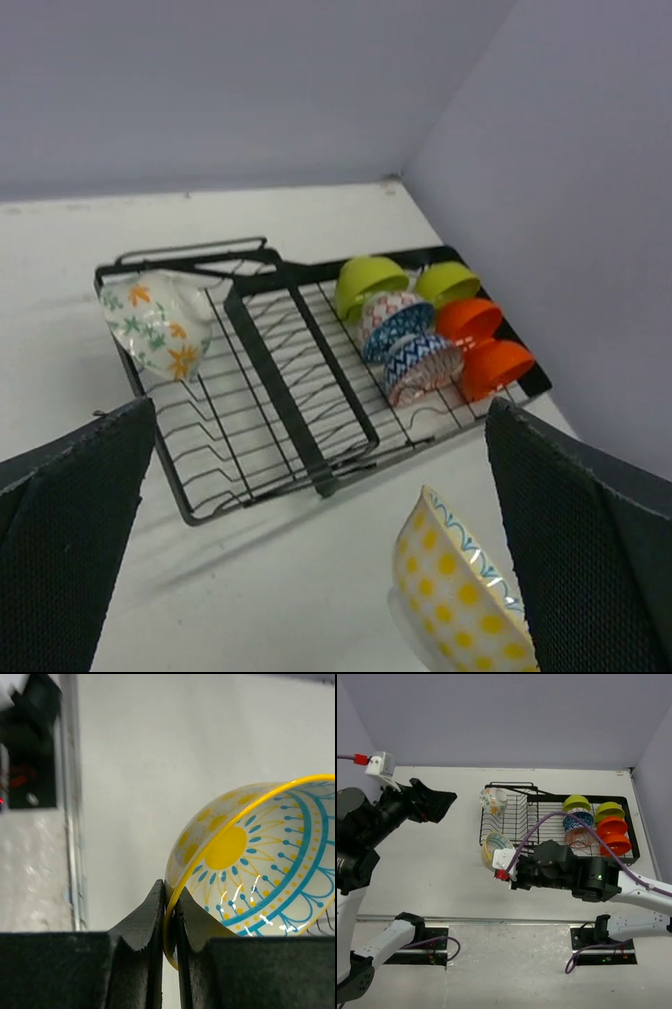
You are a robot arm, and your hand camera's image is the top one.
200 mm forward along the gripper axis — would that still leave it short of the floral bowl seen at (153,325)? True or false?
true
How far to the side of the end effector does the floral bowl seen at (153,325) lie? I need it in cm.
left 15.7 cm
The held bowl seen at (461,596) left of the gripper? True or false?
false
